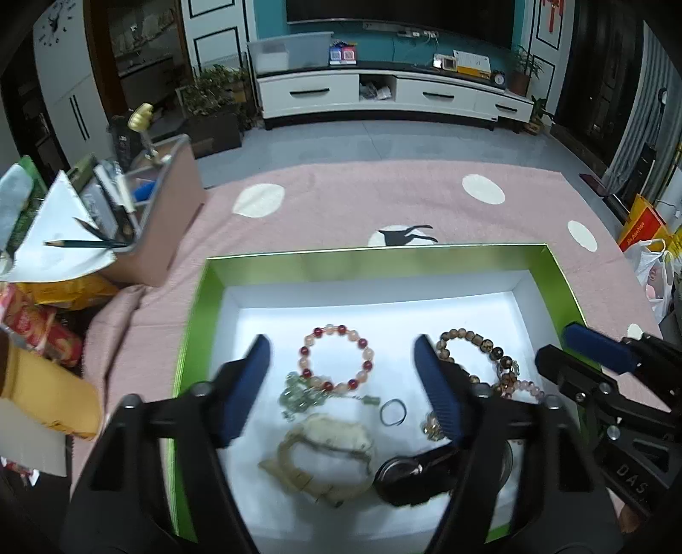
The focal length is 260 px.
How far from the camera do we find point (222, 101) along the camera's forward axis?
52.23 inches

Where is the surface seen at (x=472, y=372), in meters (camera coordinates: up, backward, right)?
(-0.085, -0.185, 0.109)

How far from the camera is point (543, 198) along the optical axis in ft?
1.10

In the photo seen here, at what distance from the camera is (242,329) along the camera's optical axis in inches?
8.40

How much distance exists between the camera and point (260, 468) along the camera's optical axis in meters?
0.14

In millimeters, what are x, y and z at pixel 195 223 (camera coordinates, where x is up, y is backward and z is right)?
(61, -304, -192)

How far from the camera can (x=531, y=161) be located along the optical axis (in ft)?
4.42

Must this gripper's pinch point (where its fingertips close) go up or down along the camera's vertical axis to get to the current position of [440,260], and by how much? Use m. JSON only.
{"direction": "up", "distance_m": 0.042}

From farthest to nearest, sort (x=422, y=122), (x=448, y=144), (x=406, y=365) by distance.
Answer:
(x=422, y=122), (x=448, y=144), (x=406, y=365)

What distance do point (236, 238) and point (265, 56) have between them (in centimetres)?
147.3

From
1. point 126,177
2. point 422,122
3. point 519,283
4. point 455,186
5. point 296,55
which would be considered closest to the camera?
point 519,283

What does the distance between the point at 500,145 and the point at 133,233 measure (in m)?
2.00

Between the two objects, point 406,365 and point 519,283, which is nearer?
point 406,365

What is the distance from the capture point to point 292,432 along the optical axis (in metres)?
0.14

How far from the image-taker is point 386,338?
20.8 centimetres

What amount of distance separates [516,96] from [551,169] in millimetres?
639

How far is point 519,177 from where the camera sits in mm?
364

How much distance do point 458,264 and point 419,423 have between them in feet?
0.41

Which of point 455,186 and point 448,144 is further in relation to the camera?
point 448,144

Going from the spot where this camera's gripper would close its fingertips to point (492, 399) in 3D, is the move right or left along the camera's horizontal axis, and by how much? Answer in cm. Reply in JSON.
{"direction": "right", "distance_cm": 5.0}

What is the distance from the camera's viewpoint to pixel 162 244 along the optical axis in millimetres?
244

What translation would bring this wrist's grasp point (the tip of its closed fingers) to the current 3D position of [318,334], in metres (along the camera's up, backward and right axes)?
(-0.018, -0.078, -0.018)

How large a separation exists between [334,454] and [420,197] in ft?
1.00

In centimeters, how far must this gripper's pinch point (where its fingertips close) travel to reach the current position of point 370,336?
8.5

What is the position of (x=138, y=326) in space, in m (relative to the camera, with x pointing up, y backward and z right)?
(-0.060, -0.213, -0.215)

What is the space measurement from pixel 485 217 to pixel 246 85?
1.73m

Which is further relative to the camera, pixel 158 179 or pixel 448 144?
pixel 448 144
